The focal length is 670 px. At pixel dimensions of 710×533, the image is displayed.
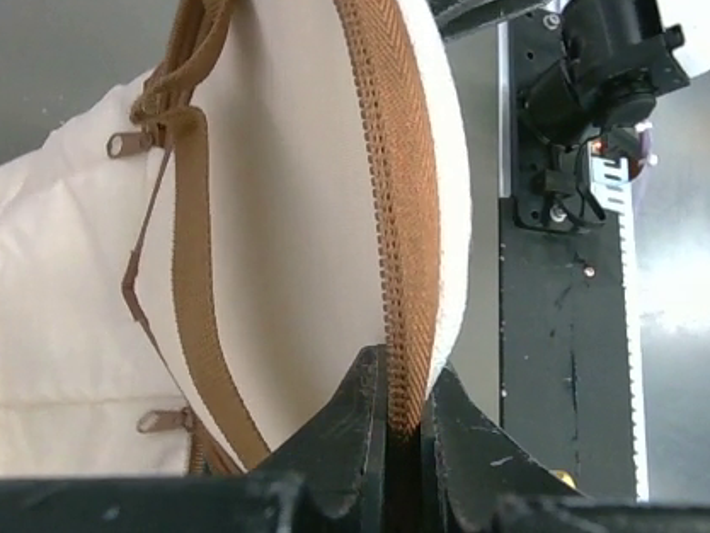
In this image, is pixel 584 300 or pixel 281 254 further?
pixel 584 300

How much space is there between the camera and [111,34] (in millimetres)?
448

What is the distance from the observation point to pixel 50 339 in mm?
285

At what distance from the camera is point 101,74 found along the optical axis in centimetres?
44.0

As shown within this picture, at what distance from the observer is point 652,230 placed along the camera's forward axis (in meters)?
0.56

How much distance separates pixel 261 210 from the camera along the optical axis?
17.2 cm

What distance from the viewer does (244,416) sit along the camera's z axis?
179 mm

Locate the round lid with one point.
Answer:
(309, 159)

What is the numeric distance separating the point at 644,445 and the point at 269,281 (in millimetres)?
438

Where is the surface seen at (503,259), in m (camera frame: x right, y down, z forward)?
(0.114, -0.005, 0.504)

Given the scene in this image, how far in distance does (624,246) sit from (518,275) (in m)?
0.11

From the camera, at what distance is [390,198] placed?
9.8cm

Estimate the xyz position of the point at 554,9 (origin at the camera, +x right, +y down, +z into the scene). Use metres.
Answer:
(0.175, -0.226, 0.575)

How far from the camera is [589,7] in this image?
0.42 metres

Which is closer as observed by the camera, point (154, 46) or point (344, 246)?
point (344, 246)

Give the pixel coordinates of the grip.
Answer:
(343, 525)

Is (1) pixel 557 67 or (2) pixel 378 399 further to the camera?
(1) pixel 557 67

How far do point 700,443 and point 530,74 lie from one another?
33.7cm

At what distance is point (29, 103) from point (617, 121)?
15.17 inches
